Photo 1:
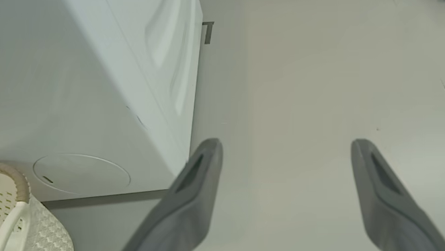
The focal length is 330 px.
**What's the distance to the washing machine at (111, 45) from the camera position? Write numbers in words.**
Twenty-five centimetres.

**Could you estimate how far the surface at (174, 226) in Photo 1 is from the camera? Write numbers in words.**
Seven centimetres.

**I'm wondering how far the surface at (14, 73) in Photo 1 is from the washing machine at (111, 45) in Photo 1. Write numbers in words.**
Eight centimetres.

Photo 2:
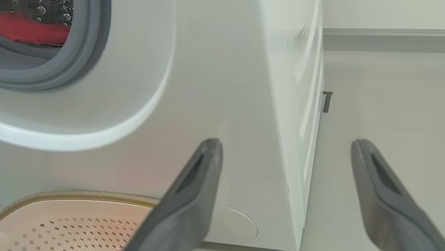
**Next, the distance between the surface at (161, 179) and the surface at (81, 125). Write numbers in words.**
Eleven centimetres.

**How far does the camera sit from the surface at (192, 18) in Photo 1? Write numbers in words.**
Fifty-five centimetres.

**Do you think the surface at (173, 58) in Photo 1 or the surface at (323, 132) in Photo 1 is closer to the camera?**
The surface at (173, 58) in Photo 1.

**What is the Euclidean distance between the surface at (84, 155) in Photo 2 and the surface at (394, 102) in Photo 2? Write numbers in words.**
Fifty-eight centimetres.

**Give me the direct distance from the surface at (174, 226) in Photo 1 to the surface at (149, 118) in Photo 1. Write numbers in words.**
Twenty-six centimetres.

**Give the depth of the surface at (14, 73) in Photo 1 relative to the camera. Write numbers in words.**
Twenty-seven centimetres.

